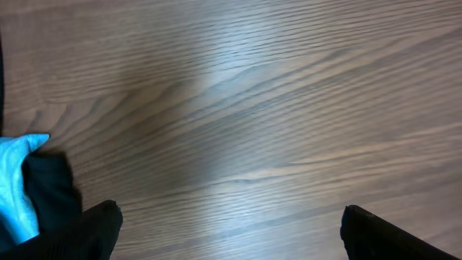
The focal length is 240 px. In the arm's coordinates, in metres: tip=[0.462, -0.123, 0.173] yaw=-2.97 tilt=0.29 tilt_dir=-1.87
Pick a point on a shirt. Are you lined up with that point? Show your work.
Shirt: at (16, 184)
Where the gripper would land: (210, 130)
Offset right in the picture ≈ -0.191 m
Offset up in the picture ≈ -0.045 m
Picture right, in the arm's axes = (cos(yaw), sin(yaw)) = (cos(-2.97), sin(-2.97)) = (-0.985, -0.171)
Picture up, in the arm's axes = (-sin(yaw), cos(yaw)) = (0.171, -0.985)
Move = offset right × picture right + offset up × picture up = -0.191 × (-0.985, -0.171) + (-0.045) × (0.171, -0.985) = (0.180, 0.077) m
Target = tip + move = (0.462, -0.123) + (0.180, 0.077) = (0.642, -0.046) m
Distance to move = √(0.180² + 0.077²) = 0.196 m
Lined up (within 0.02 m)? 0.196 ≥ 0.02, so no
